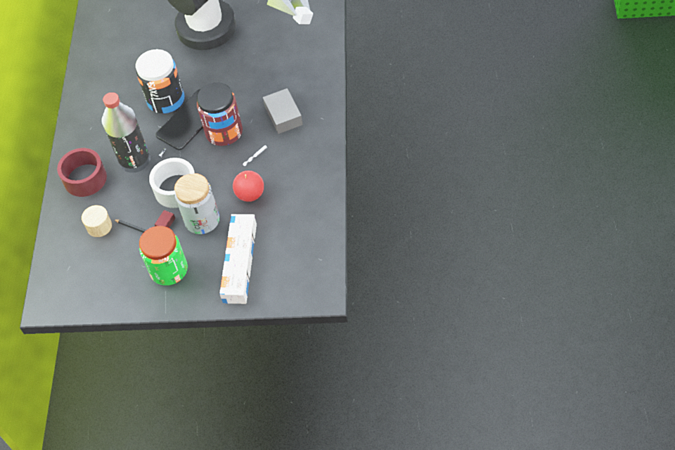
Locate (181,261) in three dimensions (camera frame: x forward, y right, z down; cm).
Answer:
(213.3, -30.1, 7.0)

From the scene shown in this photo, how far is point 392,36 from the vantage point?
11.337 ft

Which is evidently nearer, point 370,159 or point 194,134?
point 194,134

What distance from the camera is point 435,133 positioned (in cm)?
323.4

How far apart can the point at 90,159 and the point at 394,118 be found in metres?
1.19

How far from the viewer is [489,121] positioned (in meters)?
3.24

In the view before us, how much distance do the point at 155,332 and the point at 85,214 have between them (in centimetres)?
78.6

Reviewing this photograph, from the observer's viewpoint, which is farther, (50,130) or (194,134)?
(50,130)

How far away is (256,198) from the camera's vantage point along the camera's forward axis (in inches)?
88.21

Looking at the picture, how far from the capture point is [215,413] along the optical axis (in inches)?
110.38

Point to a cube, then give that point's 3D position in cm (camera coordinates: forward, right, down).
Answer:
(303, 15), at (220.4, -6.8, -41.8)

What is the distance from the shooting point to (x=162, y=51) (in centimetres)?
233.8

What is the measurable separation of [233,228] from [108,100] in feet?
1.15

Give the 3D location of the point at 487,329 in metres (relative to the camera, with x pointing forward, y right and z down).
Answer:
(2.872, 0.391, 0.272)

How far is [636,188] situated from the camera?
307.3 cm

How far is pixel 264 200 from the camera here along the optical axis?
2257 millimetres

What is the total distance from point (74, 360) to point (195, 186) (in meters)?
0.98

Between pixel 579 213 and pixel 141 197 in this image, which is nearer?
pixel 141 197
